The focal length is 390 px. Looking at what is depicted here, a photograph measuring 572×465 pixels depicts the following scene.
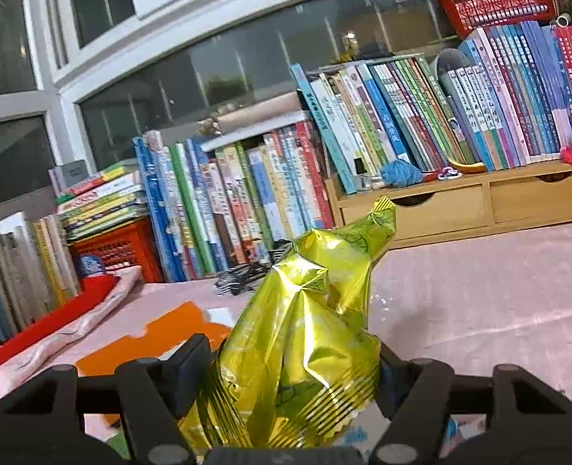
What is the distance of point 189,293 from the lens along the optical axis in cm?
66.5

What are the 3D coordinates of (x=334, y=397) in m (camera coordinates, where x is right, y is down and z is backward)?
(0.013, 0.046, -0.101)

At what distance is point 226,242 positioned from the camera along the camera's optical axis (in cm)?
75.2

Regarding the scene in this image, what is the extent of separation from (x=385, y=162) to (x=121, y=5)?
34.96 inches

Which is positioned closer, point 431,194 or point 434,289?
point 434,289

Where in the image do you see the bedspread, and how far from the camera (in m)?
(525, 307), 0.333 m

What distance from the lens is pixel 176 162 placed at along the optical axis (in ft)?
2.362

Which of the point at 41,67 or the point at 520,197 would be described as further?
the point at 41,67

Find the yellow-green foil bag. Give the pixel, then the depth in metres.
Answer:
(303, 333), 0.110 metres

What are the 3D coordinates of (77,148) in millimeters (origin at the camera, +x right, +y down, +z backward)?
(-616, -255, -1028)

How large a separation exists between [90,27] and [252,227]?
0.840 m

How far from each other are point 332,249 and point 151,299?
61.2 centimetres

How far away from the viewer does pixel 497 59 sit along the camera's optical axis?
51.7 cm

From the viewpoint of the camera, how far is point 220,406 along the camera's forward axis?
0.104m

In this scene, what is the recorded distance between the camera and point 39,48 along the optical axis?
0.915m

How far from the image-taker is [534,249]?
0.442m

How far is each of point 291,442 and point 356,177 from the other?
59.3 centimetres

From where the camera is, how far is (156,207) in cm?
73.7

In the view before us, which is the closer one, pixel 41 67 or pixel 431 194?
pixel 431 194
